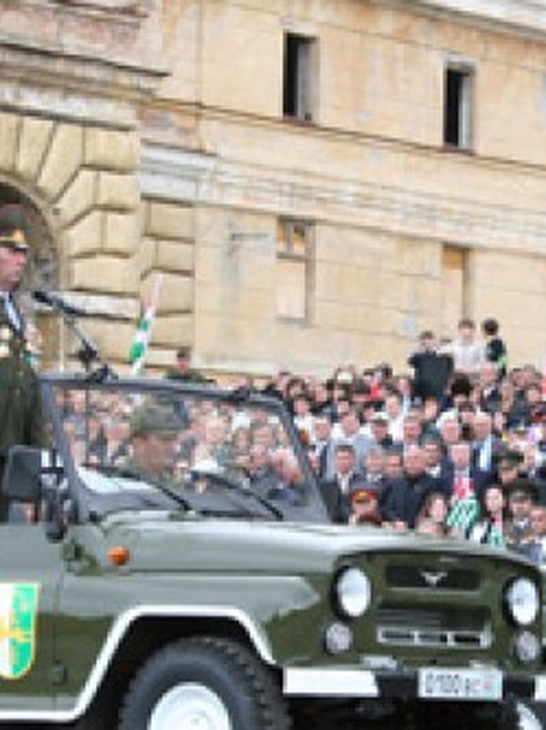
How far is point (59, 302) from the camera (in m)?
17.055
